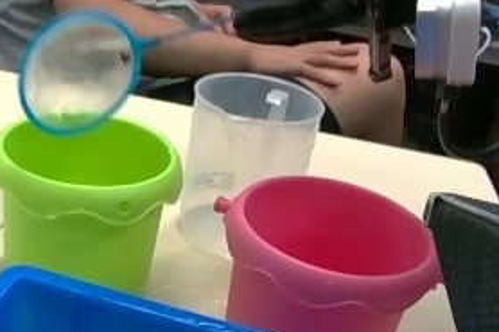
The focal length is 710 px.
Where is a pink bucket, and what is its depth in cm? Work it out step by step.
Pixel: (318, 295)
Edges: (227, 236), (430, 290)
Size in the image = sqrt((430 - 227)^2 + (290 - 236)^2) = 210 px
Actual size ≈ 10.7 cm
Distance = focal length * actual size / size in the image = 710 * 10.7 / 210 = 36.2 cm
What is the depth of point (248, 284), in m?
0.379
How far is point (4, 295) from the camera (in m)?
0.318
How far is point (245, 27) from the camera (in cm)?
43.0
